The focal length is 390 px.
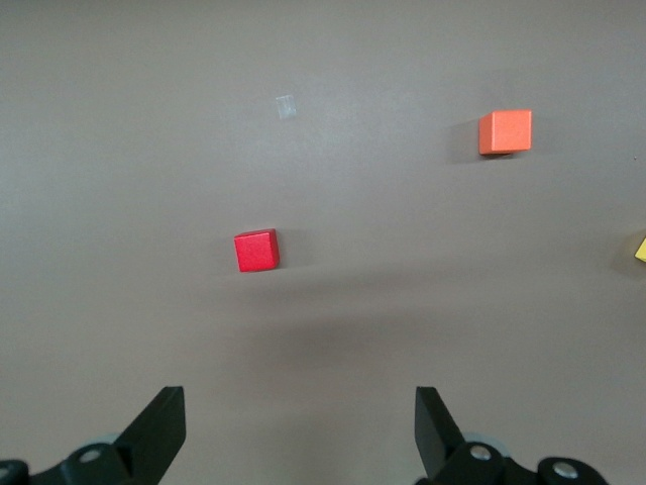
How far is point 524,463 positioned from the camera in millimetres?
596

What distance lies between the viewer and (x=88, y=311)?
1.924 ft

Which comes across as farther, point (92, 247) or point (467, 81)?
point (92, 247)

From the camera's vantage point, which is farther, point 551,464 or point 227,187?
point 227,187

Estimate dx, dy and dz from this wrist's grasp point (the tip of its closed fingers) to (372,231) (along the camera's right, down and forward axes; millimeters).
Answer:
(77, -84, 392)

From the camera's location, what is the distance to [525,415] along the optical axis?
0.59 m

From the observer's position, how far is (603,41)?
0.51 meters

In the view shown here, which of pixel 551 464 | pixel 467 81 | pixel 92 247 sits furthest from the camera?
pixel 92 247

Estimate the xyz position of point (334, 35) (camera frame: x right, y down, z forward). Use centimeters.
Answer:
(1.1, -28.3, 52.2)

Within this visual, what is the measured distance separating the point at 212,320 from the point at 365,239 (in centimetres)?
25.7

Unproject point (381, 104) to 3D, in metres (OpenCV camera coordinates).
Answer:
(0.075, -0.194, 0.532)

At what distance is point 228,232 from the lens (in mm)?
564

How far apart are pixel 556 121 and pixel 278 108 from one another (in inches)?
14.99

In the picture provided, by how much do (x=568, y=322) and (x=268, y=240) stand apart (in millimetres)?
447

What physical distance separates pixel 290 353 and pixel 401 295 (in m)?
0.19

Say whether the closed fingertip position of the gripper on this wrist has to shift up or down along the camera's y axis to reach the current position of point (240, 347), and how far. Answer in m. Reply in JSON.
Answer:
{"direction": "down", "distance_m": 0.088}

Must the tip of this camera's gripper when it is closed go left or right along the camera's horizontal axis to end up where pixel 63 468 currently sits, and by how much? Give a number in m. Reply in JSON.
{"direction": "left", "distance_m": 0.055}

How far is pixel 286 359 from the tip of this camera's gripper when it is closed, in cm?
43.8

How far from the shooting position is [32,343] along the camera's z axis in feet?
1.96

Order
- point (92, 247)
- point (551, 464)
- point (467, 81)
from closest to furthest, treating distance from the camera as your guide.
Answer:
1. point (551, 464)
2. point (467, 81)
3. point (92, 247)

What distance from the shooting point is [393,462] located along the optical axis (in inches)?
23.77

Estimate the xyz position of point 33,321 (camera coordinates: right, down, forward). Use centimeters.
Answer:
(-44.6, 11.4, 59.2)

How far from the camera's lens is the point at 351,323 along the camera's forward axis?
1.889ft

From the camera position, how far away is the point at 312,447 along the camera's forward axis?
60.5 cm

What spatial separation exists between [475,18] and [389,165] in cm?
22.1

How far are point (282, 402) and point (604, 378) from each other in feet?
1.58

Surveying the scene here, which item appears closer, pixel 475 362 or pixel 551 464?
pixel 551 464
